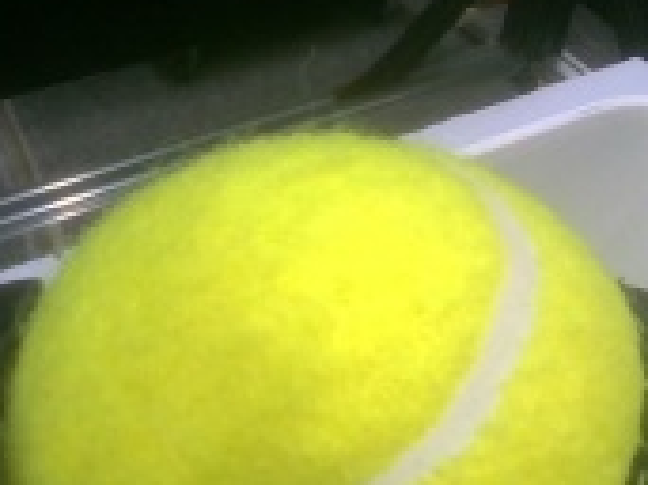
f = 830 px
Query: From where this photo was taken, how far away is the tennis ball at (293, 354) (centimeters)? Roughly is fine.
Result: The camera is 6 centimeters from the tennis ball at (293, 354).
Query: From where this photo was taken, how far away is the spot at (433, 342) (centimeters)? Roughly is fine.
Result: It's about 6 centimeters away.
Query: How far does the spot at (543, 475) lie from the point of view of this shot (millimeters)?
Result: Roughly 62 millimeters.
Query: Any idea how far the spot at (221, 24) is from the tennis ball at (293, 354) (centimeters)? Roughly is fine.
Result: Approximately 118 centimeters.
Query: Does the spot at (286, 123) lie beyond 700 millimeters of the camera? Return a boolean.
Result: true
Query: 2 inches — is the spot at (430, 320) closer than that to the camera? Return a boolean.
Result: false
